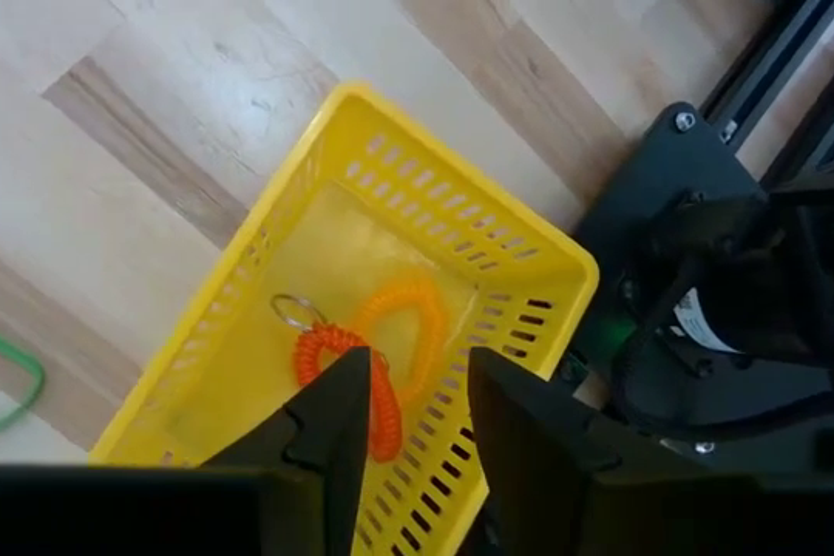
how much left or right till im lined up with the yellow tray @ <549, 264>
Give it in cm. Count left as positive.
-6

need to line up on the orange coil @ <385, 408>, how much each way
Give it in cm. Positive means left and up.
1, -6

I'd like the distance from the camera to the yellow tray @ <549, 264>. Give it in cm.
19

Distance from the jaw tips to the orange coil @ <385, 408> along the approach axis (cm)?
7

